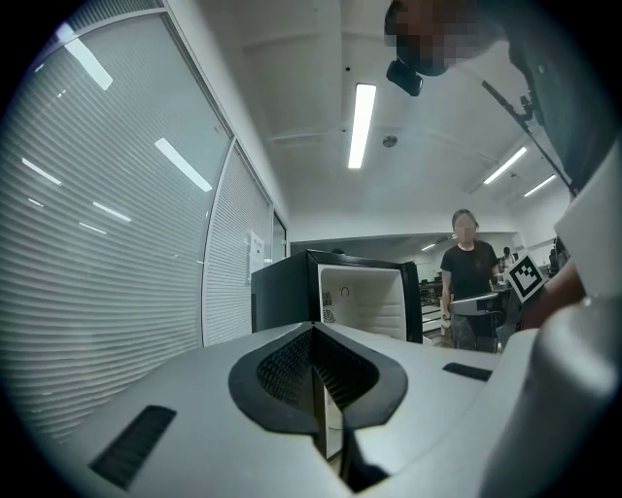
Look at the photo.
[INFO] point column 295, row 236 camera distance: 9.9ft
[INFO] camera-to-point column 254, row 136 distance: 4.6ft
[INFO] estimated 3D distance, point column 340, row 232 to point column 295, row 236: 3.0ft
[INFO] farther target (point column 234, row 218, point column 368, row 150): point column 368, row 150
